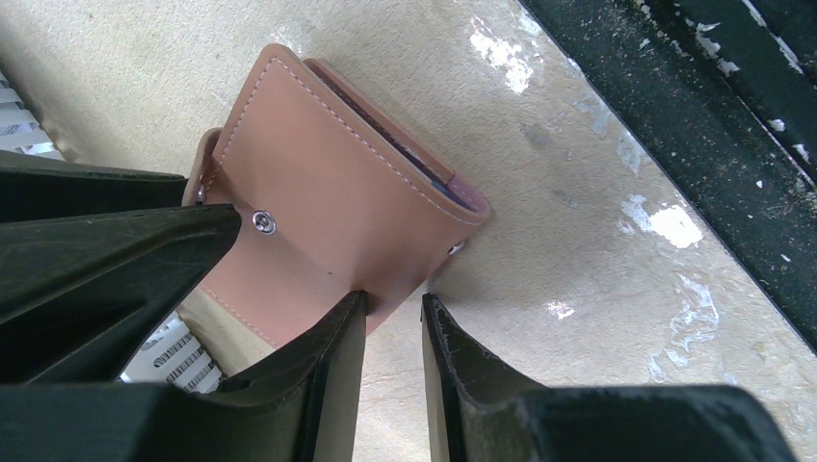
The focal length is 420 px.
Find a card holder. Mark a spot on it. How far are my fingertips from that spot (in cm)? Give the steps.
Where the fingertips would meet: pixel (392, 302), depth ≈ 14.8 cm
Card holder: pixel (358, 211), depth ≈ 12.5 cm
Ahead = object depth - fingertip depth = 12.5 - 14.8 = -2.3 cm
Right of the fingertips ≈ -0.9 cm
Down from the fingertips ≈ -3.1 cm
Straight-line distance = √(ahead² + right² + down²) = √((-2.3)² + (-0.9)² + (-3.1)²) = 4.0 cm
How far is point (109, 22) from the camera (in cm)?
14.9
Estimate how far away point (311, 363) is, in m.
0.084
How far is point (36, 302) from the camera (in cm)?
6.8
